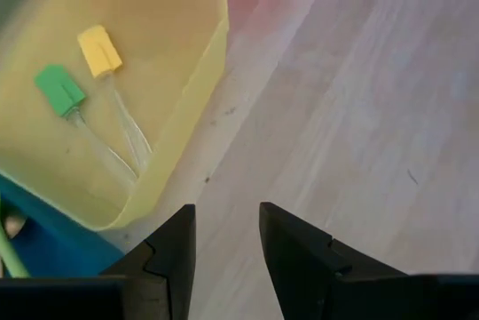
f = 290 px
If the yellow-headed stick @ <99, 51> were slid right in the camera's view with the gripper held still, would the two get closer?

yes

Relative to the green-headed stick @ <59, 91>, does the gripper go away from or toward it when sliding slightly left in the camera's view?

toward

